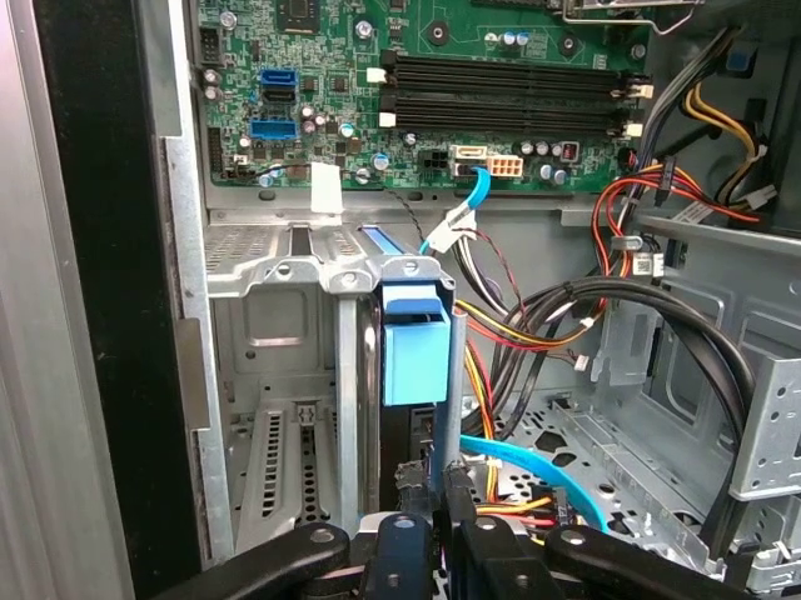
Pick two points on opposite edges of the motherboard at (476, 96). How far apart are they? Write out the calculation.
Physical size ≈ 23.6 cm
Opposite edges: (202, 96), (646, 96)
Size in the image = 646 - 202 = 444 px
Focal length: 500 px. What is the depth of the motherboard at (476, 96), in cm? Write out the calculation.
Depth = focal length × physical size / size in the image = 500 × 23.6 / 444 = 26.6 cm
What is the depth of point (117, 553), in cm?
32.9
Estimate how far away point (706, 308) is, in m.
0.249
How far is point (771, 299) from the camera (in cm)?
21.5
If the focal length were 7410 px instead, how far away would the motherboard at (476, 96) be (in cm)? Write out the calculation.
Depth = focal length × physical size / size in the image = 7410 × 23.6 / 444 = 393.9 cm
